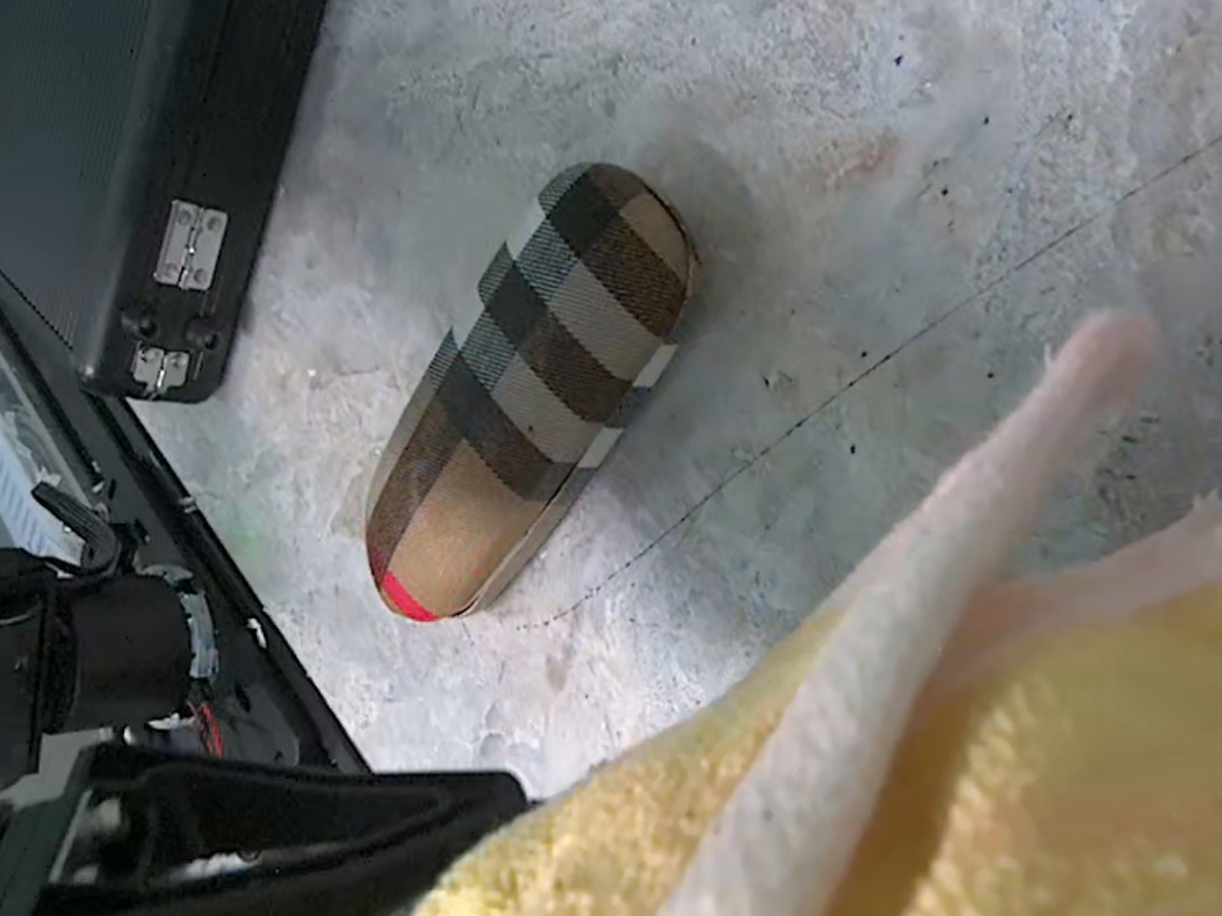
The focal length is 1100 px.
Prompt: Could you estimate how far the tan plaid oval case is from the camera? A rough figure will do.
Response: 344 mm.

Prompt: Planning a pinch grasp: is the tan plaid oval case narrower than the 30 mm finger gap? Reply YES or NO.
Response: NO.

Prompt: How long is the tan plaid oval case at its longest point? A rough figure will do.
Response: 160 mm.

